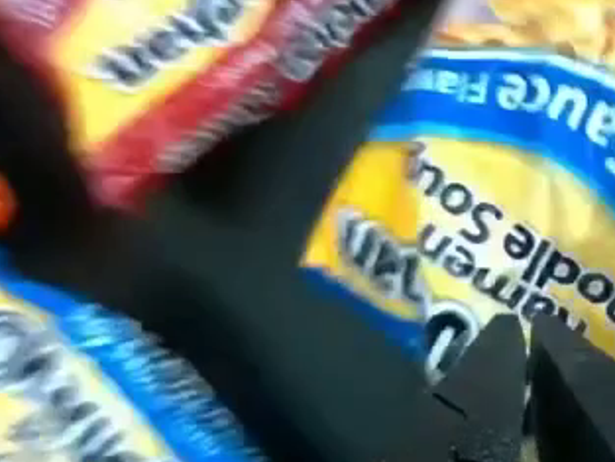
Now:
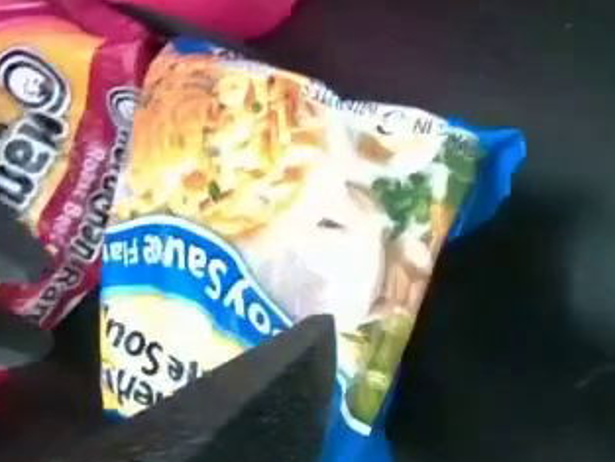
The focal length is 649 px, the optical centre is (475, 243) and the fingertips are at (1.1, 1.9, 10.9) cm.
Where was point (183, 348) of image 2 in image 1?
[539, 222]
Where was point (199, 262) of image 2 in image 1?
[608, 126]
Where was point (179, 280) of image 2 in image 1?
[560, 140]
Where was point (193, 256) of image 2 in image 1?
[600, 116]
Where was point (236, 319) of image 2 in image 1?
out of view
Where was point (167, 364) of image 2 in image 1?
[506, 235]
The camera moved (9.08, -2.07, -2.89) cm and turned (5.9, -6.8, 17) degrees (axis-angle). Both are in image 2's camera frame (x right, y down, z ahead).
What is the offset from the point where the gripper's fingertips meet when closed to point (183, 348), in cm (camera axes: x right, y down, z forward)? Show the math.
Match in image 1: (539, 222)
Lens distortion: small
Without the rotation = (539, 222) rotated by (-5.9, 6.8, -17) degrees = (618, 259)
Parallax in x = 618 - 183 = 435 px
Pixels from centre = 618 - 475 = 143 px
Depth = (focal length × move right - pixels from centre × move ahead) / parallax = (649 × 9.08 - 143 × (-2.89)) / 435 = (5892.92 - (-413.27)) / 435 = 6306.19 / 435 = 14.5 cm
Right of the camera = (x - centre x) × depth / focal length = (183 - 475) × 14.5 / 649 = -6.5 cm
Down from the camera = (y - centre y) × depth / focal length = (348 - 243) × 14.5 / 649 = 2.3 cm
Offset = (right, down, depth) - fingertips = (-6.5, 2.3, 14.5) - (1.1, 1.9, 10.9) = (-7.6, 0.4, 3.6) cm
Would closing now pinch that exact spot? no
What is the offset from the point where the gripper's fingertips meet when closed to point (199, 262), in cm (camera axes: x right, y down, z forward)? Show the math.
Match in image 1: (608, 126)
Lens distortion: small
Without the rotation = (608, 126) rotated by (-5.9, 6.8, -17) degrees = (655, 145)
Parallax in x = 655 - 199 = 456 px
Pixels from centre = 655 - 475 = 180 px
Depth = (focal length × move right - pixels from centre × move ahead) / parallax = (649 × 9.08 - 180 × (-2.89)) / 456 = (5892.92 - (-520.2)) / 456 = 6413.12 / 456 = 14.1 cm
Right of the camera = (x - centre x) × depth / focal length = (199 - 475) × 14.1 / 649 = -6.0 cm
Down from the camera = (y - centre y) × depth / focal length = (262 - 243) × 14.1 / 649 = 0.4 cm
Offset = (right, down, depth) - fingertips = (-6.0, 0.4, 14.1) - (1.1, 1.9, 10.9) = (-7.1, -1.5, 3.2) cm
Would closing now pinch that exact spot? no
